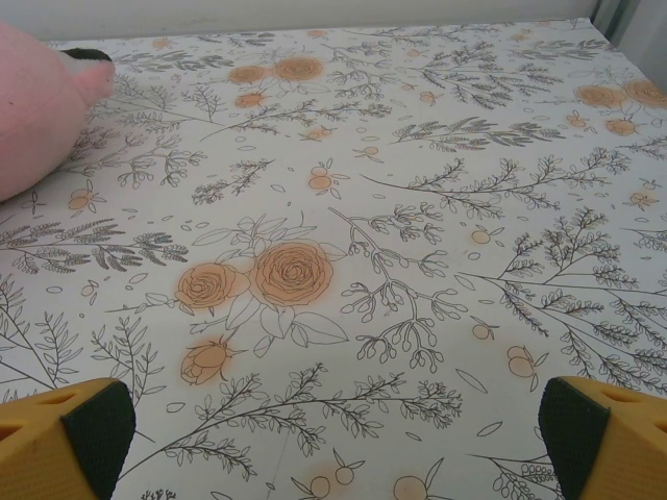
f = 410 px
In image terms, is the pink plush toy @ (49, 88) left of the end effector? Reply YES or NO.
YES
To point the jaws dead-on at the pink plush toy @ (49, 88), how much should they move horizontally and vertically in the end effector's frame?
Go 14.6 cm to the left and 5.4 cm up.
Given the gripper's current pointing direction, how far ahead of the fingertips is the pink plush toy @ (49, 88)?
I'd say 15.4 cm.
